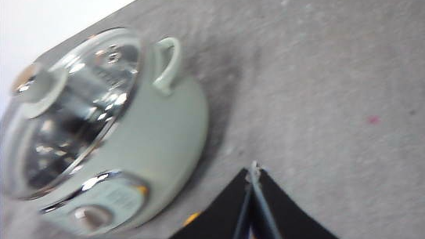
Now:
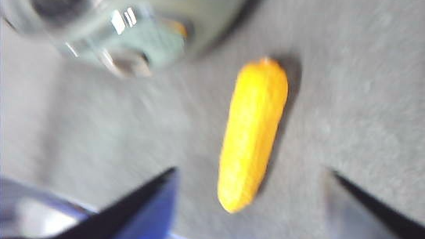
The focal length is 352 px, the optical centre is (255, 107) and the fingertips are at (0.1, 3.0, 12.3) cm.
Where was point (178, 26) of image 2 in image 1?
[139, 187]
